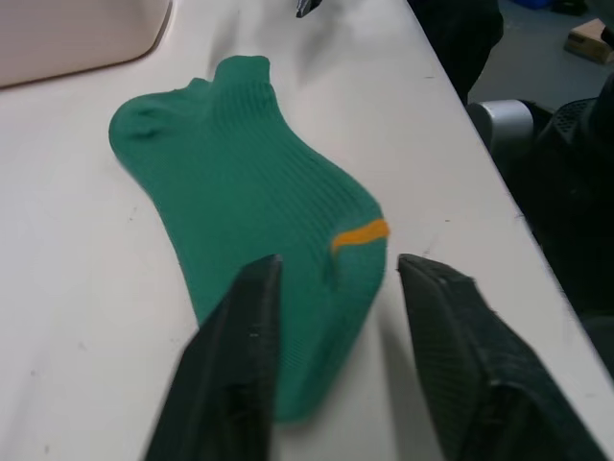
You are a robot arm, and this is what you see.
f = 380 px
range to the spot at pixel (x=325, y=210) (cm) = 13.4
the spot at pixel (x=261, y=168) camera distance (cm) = 16.0
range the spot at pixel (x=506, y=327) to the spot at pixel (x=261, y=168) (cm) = 11.7
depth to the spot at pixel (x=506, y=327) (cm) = 6.6
